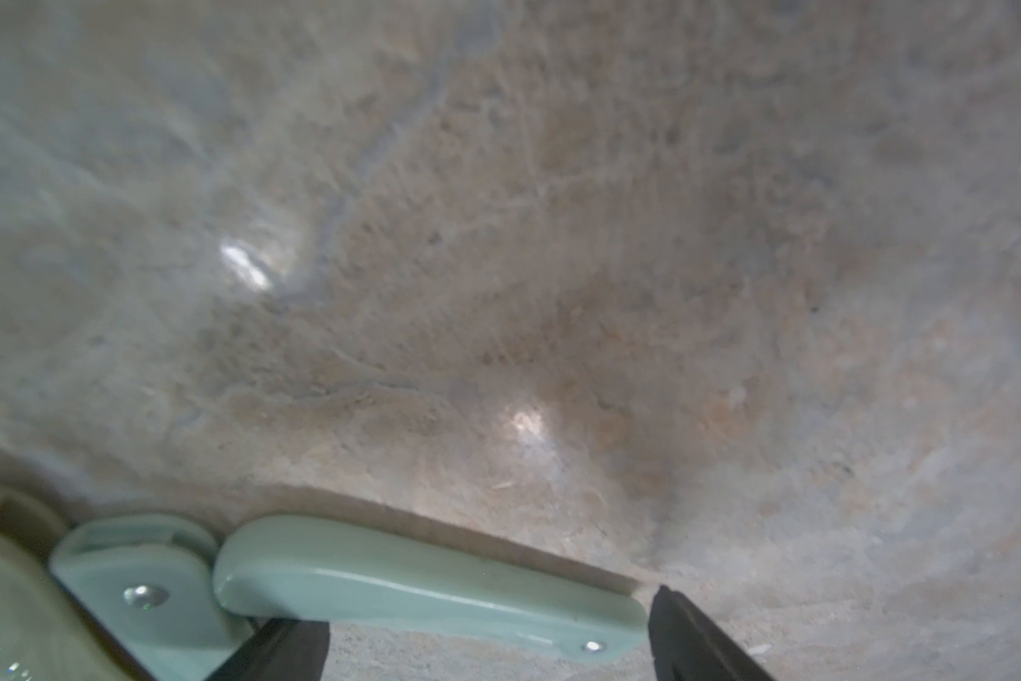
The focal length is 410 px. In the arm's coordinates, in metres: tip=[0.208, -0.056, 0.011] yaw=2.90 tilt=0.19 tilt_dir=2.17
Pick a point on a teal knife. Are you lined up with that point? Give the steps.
Teal knife: at (429, 584)
Going straight down, the gripper lands at: (493, 603)
Error right in the image ~ -0.014 m
Error up in the image ~ 0.021 m
Image right, in the arm's axes = (cos(yaw), sin(yaw)) = (cos(2.90), sin(2.90)) = (-0.971, 0.239)
Image up, in the arm's axes = (-sin(yaw), cos(yaw)) = (-0.239, -0.971)
Move = error right * image right + error up * image up = -0.014 * (-0.971, 0.239) + 0.021 * (-0.239, -0.971) = (0.009, -0.024) m
Target = tip + move = (0.208, -0.056) + (0.009, -0.024) = (0.217, -0.080) m
Distance to move = sqrt(0.009**2 + (-0.024)**2) = 0.026 m
Lined up (within 0.02 m)? 0.026 >= 0.02, so no
